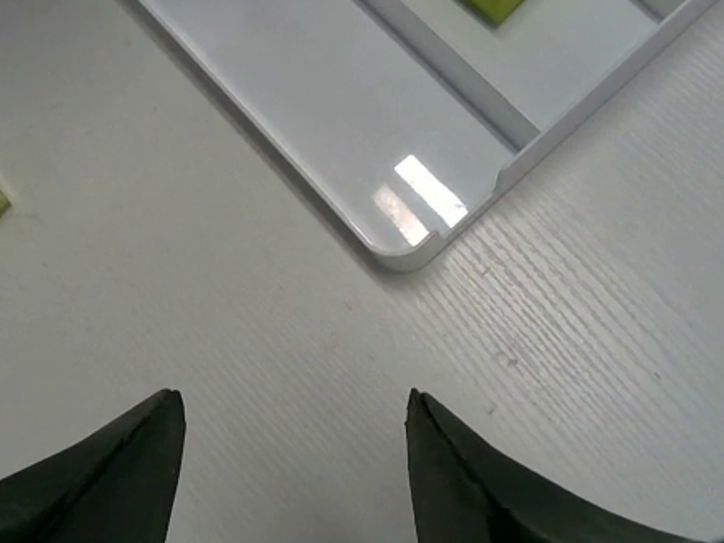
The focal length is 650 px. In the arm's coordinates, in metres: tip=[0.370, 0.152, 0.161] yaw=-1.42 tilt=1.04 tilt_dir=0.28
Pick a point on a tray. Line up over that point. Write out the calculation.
Tray: at (288, 75)
Going straight down, the gripper lands at: (373, 417)
Offset right in the image ~ -0.039 m
Offset up in the image ~ 0.162 m
Image right, in the arm's axes = (cos(yaw), sin(yaw)) = (cos(-1.42), sin(-1.42)) = (0.150, -0.989)
Image up, in the arm's axes = (-sin(yaw), cos(yaw)) = (0.989, 0.150)
Move = offset right * image right + offset up * image up = -0.039 * (0.150, -0.989) + 0.162 * (0.989, 0.150) = (0.154, 0.063) m
Goal = tip + move = (0.370, 0.152) + (0.154, 0.063) = (0.524, 0.215) m
Distance to move = sqrt(0.154**2 + 0.063**2) = 0.166 m
Lined up before the move (within 0.02 m)? 0.166 >= 0.02, so no
